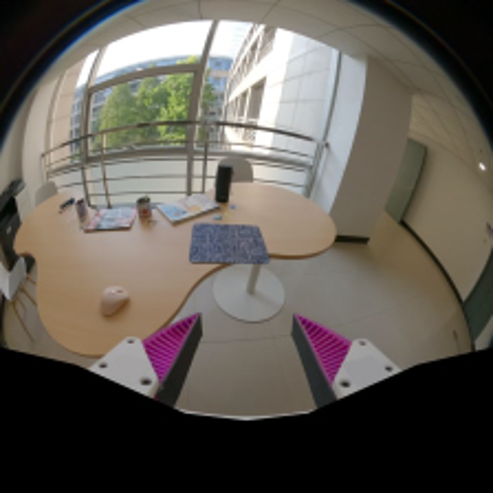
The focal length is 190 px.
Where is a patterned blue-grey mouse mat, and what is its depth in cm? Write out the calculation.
Location: (227, 240)
Edges: (192, 243), (265, 243)
Size in the image = 265 - 192 = 73 px
Actual size ≈ 30.0 cm
Distance = focal length · actual size / size in the image = 190 · 30.0 / 73 = 78.1 cm
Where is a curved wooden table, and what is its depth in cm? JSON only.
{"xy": [155, 260], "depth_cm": 64.0}
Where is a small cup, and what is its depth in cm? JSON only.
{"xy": [144, 210], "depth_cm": 80.5}
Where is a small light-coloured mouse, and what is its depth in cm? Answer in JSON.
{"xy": [115, 300], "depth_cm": 44.6}
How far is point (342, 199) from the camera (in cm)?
197.5
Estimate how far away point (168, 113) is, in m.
1.574
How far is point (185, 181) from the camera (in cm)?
209.5
